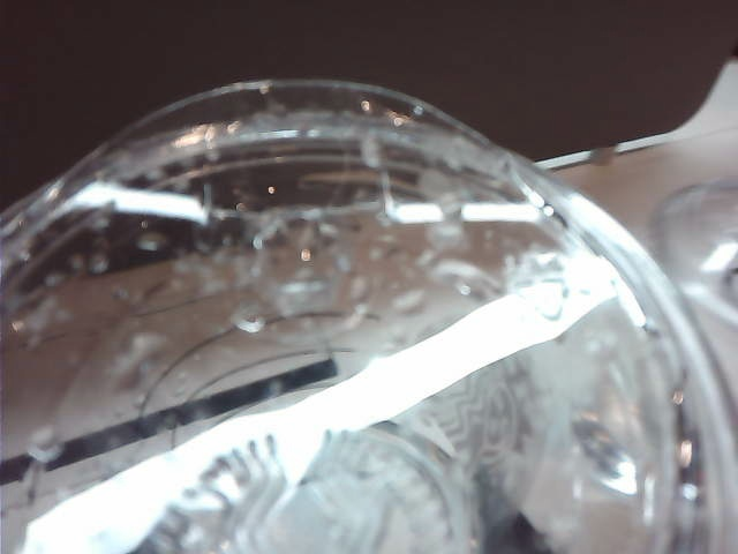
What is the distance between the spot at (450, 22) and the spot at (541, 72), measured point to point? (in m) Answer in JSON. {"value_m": 0.096}
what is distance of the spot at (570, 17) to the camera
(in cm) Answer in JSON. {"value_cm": 36.5}
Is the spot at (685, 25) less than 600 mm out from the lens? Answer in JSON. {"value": true}
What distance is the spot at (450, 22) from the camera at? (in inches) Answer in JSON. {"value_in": 13.1}
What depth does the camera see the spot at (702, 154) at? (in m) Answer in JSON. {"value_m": 0.526}
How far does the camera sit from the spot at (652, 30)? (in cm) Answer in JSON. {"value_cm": 40.3}
